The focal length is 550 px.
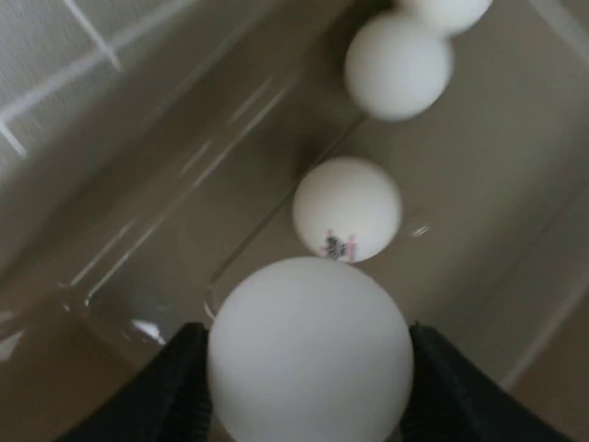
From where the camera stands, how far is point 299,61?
0.217 meters

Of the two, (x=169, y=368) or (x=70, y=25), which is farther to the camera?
(x=70, y=25)

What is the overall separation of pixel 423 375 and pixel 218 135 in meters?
0.134

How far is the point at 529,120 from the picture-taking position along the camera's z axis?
24.5cm

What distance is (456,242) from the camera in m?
0.235

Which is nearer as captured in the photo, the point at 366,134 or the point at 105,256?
the point at 105,256

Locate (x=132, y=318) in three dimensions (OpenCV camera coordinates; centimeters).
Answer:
(-5.9, 3.6, 20.1)

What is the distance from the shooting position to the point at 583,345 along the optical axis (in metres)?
0.237

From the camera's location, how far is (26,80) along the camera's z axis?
0.195m

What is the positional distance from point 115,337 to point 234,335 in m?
0.111

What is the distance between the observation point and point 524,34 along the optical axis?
24.4 centimetres

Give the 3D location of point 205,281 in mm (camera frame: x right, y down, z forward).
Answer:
(-33, 23, 207)

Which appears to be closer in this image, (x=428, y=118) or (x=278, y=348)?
(x=278, y=348)

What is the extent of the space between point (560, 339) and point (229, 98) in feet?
0.579

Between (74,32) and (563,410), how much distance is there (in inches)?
9.31

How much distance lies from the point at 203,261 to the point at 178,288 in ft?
0.044

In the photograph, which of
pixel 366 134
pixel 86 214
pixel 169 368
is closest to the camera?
pixel 169 368

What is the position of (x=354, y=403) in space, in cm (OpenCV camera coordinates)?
(1.1, 3.2, 9.7)

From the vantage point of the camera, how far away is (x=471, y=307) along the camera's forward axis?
23.7 cm

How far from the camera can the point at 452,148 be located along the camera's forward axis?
23.5cm

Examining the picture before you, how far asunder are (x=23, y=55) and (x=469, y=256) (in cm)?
18.9

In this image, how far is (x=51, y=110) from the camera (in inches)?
7.74

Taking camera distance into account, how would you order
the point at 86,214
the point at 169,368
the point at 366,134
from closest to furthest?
the point at 169,368
the point at 86,214
the point at 366,134
